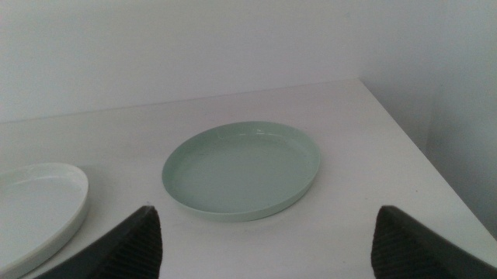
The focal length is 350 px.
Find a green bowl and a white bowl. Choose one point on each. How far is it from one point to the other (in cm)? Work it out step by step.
Green bowl: at (242, 168), depth ≈ 43.1 cm
White bowl: at (35, 205), depth ≈ 40.4 cm
Offset across the image ≈ 24.0 cm
Depth offset = 43.1 - 40.4 = 2.7 cm
Straight-line distance = √(offset across the image² + depth offset²) = √(24.0² + 2.7²) = 24.2 cm
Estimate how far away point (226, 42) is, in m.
0.592
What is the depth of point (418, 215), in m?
0.342
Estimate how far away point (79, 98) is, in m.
0.634
